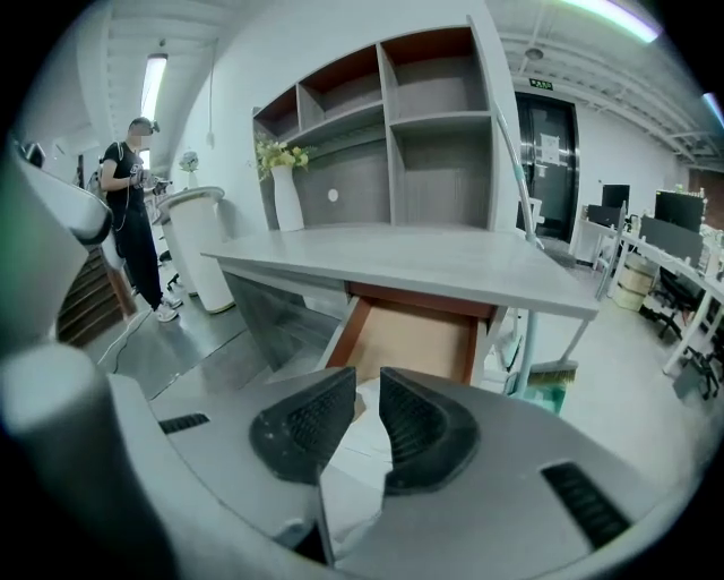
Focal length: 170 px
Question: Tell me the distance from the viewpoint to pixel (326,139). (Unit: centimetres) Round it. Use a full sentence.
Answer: The range from the camera to pixel (326,139) is 52 centimetres.

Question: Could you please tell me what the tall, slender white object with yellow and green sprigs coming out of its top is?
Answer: It is a vase holding flowers.

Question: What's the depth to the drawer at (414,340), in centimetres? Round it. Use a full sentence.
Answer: In camera coordinates, the drawer at (414,340) has a depth of 26 centimetres.

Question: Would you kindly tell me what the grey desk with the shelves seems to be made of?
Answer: It seems to be made of wood or a wood-like board.

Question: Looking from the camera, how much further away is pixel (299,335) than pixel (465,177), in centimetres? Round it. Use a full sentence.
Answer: The extra depth of pixel (299,335) over pixel (465,177) is 35 centimetres.

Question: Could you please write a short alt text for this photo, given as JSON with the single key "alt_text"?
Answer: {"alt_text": "Fisheye view past a black-tipped gripper towards a grey desk with shelves, in an office where a person stands on the left"}

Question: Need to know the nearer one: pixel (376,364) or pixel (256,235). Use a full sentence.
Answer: Of pixel (376,364) and pixel (256,235), the one in front from the camera's view is pixel (376,364).

